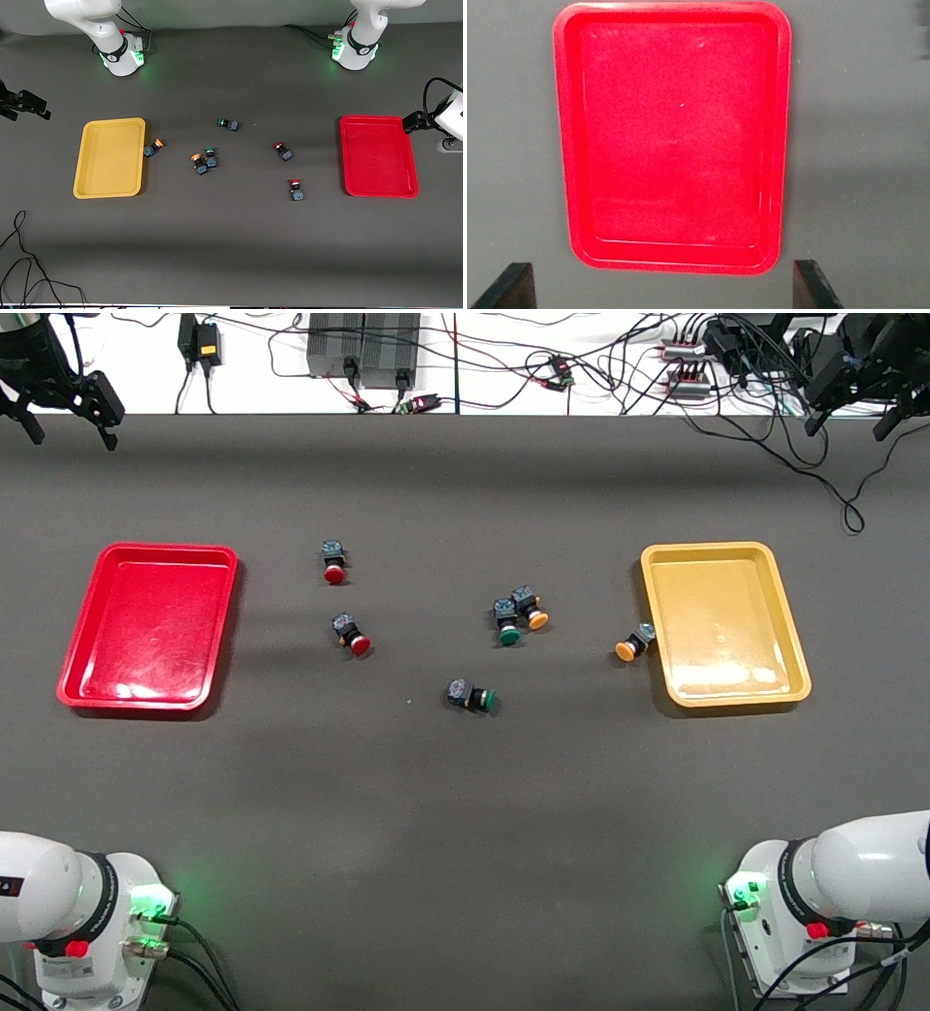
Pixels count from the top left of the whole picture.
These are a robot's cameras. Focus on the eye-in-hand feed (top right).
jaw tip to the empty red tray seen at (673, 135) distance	38.1 cm
